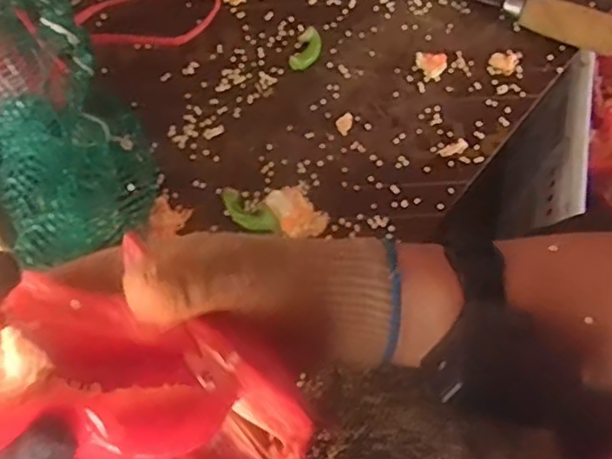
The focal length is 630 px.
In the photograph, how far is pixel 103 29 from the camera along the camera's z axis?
1.780 ft

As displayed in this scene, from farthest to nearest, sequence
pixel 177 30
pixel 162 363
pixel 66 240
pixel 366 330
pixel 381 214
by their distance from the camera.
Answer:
pixel 177 30
pixel 381 214
pixel 66 240
pixel 366 330
pixel 162 363

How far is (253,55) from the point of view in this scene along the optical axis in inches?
21.07

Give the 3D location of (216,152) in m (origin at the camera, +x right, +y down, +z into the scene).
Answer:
(-0.071, -0.062, 0.506)

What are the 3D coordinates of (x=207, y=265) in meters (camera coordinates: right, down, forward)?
(-0.043, 0.015, 0.276)

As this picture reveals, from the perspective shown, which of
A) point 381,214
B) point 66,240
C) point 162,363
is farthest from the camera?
point 381,214

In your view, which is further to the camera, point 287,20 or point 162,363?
point 287,20

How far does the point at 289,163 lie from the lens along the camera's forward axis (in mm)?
506

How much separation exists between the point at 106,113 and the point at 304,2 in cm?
19.5

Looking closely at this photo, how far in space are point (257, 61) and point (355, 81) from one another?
85mm

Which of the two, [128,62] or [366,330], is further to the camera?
[128,62]

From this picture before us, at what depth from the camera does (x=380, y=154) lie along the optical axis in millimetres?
510

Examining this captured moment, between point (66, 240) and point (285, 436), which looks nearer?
point (285, 436)

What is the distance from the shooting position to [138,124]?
507 millimetres

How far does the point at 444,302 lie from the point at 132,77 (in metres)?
0.339

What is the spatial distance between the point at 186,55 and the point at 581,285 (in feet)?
1.199

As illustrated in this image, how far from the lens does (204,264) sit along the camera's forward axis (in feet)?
0.896

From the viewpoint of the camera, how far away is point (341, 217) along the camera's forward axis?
48.3cm

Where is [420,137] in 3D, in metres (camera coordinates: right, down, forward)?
(0.094, -0.076, 0.519)

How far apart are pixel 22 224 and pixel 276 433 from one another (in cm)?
22.7

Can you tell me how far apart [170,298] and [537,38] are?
0.428m

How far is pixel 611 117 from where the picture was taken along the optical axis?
63.0 centimetres

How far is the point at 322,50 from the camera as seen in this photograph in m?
0.531
